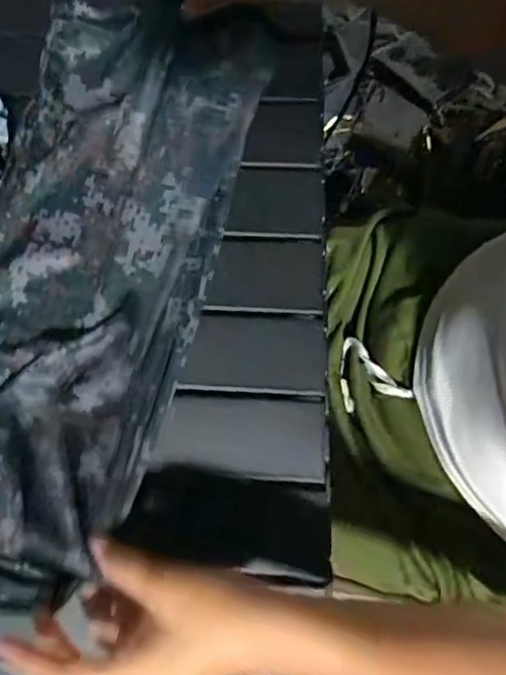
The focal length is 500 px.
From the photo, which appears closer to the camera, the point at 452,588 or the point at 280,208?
the point at 280,208

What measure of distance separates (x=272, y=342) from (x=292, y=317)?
24 millimetres

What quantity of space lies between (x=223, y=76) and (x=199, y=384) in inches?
8.56

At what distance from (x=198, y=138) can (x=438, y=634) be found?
0.321 meters

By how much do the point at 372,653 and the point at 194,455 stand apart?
14.3cm

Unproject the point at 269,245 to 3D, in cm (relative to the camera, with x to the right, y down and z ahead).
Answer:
(0.9, -7.3, 37.9)

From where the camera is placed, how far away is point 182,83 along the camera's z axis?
335 millimetres

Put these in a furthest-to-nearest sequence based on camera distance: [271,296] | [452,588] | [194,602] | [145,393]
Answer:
[452,588] > [271,296] > [145,393] > [194,602]

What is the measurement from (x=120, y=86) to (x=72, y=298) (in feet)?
0.563

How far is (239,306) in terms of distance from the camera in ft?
1.218

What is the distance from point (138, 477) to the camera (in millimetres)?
313

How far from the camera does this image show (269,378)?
36.6 centimetres

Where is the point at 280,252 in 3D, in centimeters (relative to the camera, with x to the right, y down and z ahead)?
(1.7, -6.8, 37.9)

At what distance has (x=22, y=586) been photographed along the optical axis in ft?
1.037

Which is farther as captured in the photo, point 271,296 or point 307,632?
point 271,296

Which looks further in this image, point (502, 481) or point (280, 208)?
point (280, 208)

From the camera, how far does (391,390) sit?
0.405m

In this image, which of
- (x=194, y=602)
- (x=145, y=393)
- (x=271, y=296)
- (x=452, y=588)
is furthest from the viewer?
(x=452, y=588)

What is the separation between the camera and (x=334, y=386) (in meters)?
0.455

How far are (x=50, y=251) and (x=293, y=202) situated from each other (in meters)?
0.190

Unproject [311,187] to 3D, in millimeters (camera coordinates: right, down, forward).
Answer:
(41, -120, 389)

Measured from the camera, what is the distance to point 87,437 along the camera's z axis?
31.9 centimetres

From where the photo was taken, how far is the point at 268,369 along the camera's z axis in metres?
0.367
